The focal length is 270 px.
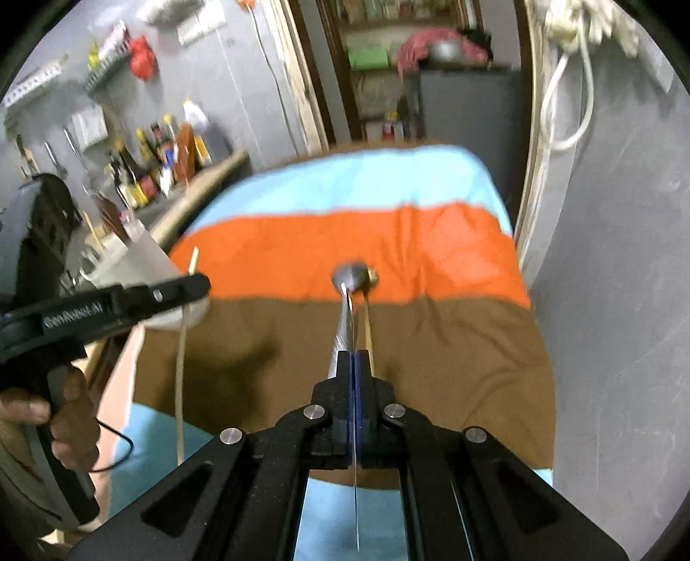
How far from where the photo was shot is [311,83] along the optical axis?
23.84 inches

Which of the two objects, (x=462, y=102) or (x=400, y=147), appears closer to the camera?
(x=400, y=147)

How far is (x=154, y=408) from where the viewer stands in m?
0.215

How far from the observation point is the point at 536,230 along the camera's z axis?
786 millimetres

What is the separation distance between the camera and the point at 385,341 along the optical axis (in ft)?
0.738

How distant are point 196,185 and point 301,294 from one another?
63.1 cm

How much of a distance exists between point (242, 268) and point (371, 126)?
6.229 ft

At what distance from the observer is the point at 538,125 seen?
1.708 ft

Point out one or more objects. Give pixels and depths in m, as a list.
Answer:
- metal spoon (345, 311): 0.245 m
- brass-tipped stick (368, 315): 0.241 m

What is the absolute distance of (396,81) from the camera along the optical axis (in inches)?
56.01

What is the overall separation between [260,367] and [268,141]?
75.2 centimetres

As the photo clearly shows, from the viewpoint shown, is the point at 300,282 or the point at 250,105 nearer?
the point at 300,282

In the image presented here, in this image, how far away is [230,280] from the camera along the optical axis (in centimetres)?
32.4

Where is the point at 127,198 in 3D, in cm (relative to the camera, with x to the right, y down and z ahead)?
(-79.4, -33.4, 66.9)

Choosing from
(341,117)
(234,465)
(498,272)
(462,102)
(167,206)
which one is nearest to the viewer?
(234,465)

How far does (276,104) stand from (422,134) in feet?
2.305

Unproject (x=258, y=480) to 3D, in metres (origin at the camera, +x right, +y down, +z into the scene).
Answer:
(-0.021, 0.046, 0.049)

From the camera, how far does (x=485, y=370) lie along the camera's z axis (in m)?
0.187
